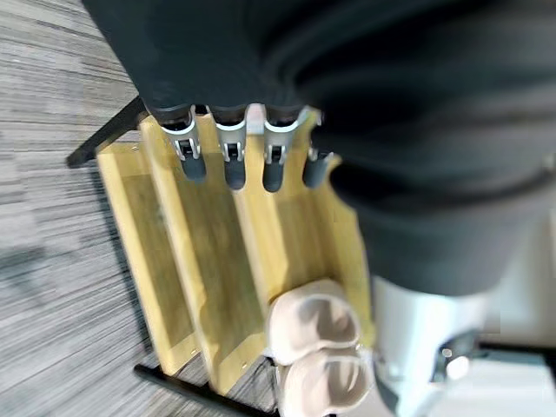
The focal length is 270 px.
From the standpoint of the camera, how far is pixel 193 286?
1.733 ft

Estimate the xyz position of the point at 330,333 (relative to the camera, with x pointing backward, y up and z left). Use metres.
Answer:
(-0.504, -0.199, -0.085)

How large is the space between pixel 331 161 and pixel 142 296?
63.5 centimetres

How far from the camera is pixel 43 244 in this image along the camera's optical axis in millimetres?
568

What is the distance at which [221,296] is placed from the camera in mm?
579

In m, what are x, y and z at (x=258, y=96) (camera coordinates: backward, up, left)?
(-0.083, 0.040, 0.008)

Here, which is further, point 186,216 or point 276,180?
point 186,216

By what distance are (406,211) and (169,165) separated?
0.520 meters

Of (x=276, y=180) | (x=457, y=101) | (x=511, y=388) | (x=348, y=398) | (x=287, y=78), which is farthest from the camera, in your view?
(x=511, y=388)

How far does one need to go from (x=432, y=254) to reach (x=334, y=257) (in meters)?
0.535

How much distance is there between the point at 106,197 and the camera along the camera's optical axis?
682 millimetres

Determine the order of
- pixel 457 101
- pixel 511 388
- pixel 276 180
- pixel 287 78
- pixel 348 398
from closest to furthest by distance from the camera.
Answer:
pixel 457 101 < pixel 287 78 < pixel 276 180 < pixel 348 398 < pixel 511 388

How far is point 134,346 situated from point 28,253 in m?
0.326

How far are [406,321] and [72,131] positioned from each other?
809 mm

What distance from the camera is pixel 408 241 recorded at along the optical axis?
6.1 centimetres

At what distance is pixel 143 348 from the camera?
723mm

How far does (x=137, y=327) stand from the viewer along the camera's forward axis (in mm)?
715

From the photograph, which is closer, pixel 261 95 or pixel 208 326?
pixel 261 95

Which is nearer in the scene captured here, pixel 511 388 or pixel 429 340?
pixel 429 340

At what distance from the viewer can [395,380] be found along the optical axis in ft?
0.267

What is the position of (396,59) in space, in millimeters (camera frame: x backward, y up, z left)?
(-46, 28, -19)

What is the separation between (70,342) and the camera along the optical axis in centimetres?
59.0

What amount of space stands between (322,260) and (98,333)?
550 millimetres
